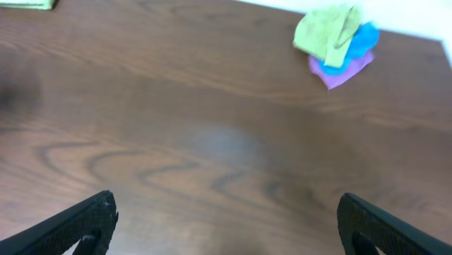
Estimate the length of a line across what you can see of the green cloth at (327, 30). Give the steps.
Physical size: about 13.2 cm
Endpoints: (302, 19), (350, 40)
Apparent size = sqrt((350 - 302)^2 + (40 - 19)^2) = 52 px
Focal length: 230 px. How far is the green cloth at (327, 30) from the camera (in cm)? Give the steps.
Distance from the camera = focal length * physical size / apparent size = 230 * 13.2 / 52 = 58.4 cm
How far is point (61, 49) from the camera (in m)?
0.541
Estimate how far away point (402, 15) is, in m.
0.653
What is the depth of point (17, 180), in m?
0.394
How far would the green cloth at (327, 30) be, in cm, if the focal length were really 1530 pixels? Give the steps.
Distance from the camera = focal length * physical size / apparent size = 1530 * 13.2 / 52 = 388.4 cm
